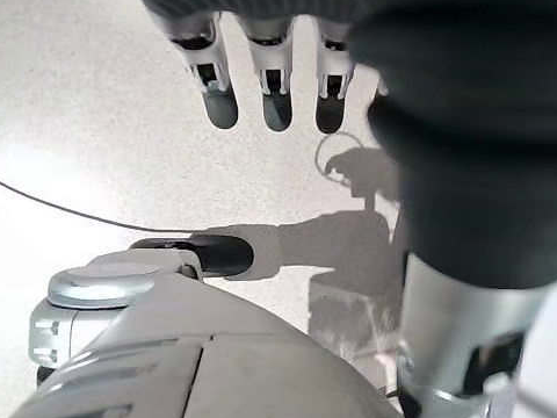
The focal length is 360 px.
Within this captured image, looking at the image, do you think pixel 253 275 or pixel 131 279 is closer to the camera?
pixel 131 279

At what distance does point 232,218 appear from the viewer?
2.143ft

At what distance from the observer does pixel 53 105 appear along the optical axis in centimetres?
60.1

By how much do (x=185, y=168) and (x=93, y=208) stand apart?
158 millimetres

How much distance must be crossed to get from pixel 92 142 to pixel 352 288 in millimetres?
528

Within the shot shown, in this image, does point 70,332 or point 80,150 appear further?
point 80,150

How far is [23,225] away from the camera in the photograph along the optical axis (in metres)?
0.569

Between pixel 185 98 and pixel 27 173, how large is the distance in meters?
0.274

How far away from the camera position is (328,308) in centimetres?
67.8

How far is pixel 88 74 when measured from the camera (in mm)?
619

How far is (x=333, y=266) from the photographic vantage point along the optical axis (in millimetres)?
688

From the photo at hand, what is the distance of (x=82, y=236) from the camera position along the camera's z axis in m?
0.587

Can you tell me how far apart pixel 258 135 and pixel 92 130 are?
0.274 metres

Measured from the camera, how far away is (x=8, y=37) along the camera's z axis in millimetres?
598

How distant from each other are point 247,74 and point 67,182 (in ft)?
1.184

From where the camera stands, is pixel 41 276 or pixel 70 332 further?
pixel 41 276

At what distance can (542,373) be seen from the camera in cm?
46.0

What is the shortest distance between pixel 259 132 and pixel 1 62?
0.408 meters

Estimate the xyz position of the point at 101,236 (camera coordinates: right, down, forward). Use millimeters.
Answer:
(-285, 45, 594)

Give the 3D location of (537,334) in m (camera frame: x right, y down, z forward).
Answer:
(0.372, 0.181, 0.487)

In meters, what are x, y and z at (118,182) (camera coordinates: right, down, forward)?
(-0.263, -0.042, 0.611)
